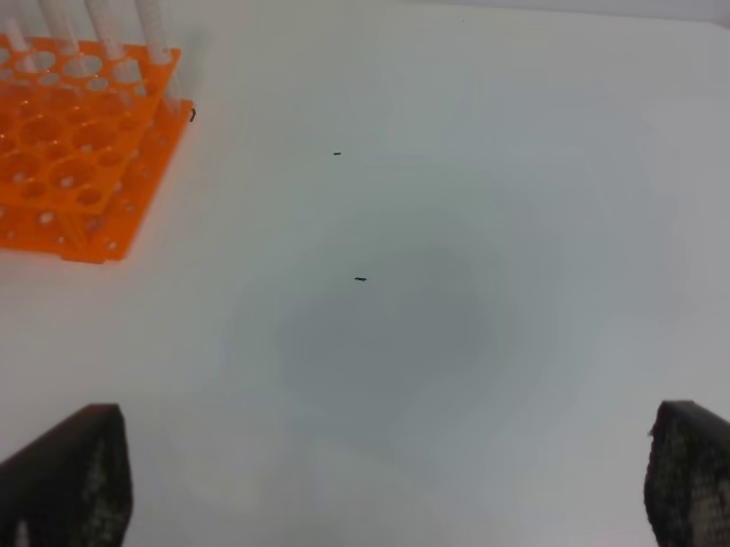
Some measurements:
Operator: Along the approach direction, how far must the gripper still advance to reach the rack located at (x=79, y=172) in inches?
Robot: 13.7
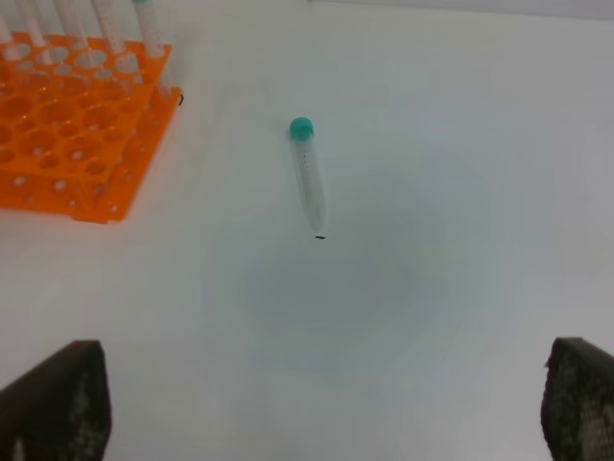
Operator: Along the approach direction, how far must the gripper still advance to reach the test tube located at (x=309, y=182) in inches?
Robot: 15.3
